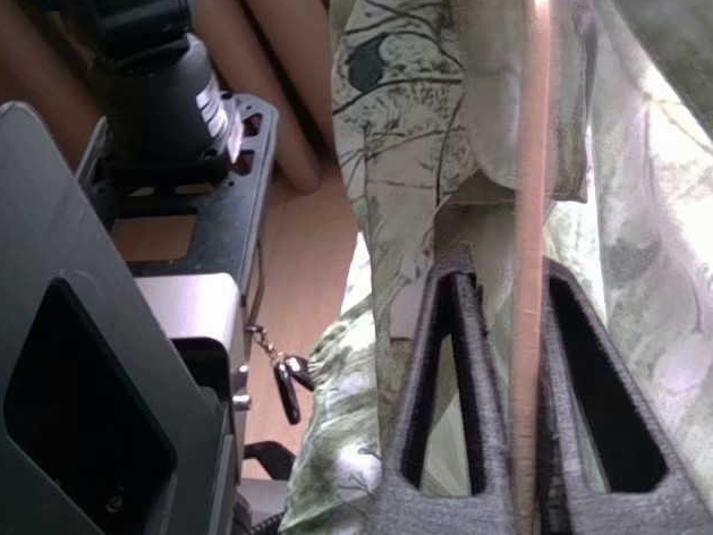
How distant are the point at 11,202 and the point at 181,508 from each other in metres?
0.186

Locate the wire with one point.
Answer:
(531, 172)

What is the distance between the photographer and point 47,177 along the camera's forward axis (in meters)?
0.277

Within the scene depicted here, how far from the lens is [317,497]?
0.393m

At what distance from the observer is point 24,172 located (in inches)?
10.36

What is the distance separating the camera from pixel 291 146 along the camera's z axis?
168.4cm

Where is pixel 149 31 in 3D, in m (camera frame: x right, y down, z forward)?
(-0.139, -0.160, 0.518)

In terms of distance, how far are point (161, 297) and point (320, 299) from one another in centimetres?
102.7

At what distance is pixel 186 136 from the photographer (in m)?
0.575

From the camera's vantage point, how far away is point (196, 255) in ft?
1.737

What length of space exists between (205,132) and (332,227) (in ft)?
3.530

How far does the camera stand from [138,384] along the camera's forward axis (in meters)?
0.341

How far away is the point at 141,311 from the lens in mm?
350

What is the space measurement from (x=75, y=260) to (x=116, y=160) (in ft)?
1.076

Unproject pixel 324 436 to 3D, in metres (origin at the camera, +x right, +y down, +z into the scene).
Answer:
(-0.017, 0.095, 0.407)
